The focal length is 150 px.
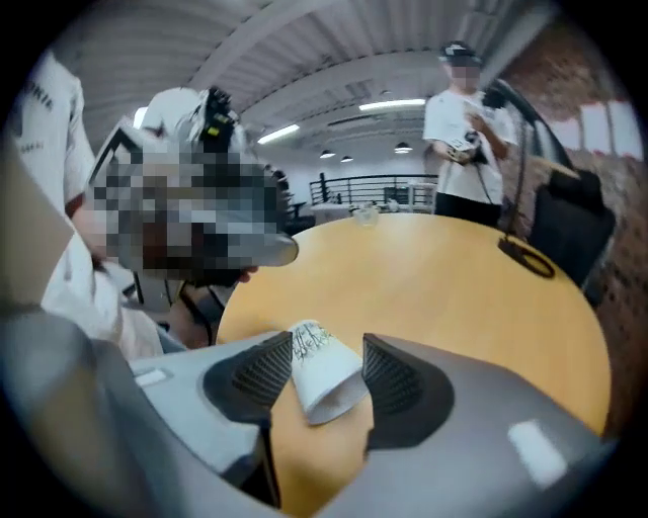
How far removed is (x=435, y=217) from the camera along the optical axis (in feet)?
2.132

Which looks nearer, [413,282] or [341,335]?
[341,335]

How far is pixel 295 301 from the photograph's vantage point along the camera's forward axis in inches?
10.71

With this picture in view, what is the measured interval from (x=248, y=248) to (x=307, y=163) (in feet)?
17.728

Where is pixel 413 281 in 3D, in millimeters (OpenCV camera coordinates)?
(177, 49, 278)

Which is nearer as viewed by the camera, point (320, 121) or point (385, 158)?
point (320, 121)

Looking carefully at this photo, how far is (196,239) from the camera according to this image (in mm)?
85

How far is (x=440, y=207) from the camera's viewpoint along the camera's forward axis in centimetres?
75.3

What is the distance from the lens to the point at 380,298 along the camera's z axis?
253 millimetres

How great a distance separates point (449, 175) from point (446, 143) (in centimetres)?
18.4

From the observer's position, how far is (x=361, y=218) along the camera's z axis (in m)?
0.629

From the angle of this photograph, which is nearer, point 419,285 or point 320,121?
point 419,285

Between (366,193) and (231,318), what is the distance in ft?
17.112

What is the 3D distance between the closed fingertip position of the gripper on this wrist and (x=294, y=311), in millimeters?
157

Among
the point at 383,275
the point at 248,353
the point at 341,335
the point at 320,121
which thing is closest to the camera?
the point at 248,353

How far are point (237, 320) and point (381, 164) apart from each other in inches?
224.13

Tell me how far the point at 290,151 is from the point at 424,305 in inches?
215.97

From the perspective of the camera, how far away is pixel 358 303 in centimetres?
25.3

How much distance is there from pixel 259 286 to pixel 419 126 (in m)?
5.986

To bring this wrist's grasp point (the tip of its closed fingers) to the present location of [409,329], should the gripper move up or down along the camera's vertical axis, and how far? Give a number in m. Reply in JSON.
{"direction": "down", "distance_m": 0.050}

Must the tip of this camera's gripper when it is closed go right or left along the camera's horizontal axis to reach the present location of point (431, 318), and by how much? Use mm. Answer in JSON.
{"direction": "right", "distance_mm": 172}

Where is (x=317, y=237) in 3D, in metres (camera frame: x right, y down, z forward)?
(-0.028, -0.075, 0.557)

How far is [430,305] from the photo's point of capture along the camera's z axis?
221 mm

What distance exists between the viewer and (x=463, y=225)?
52.8cm

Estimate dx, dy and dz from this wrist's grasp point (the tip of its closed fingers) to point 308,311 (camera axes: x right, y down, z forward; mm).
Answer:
(-21, 38, 143)

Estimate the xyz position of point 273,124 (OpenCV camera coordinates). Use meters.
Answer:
(-1.428, -3.714, 3.360)

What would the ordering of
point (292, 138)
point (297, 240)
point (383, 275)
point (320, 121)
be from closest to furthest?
point (383, 275) < point (297, 240) < point (320, 121) < point (292, 138)
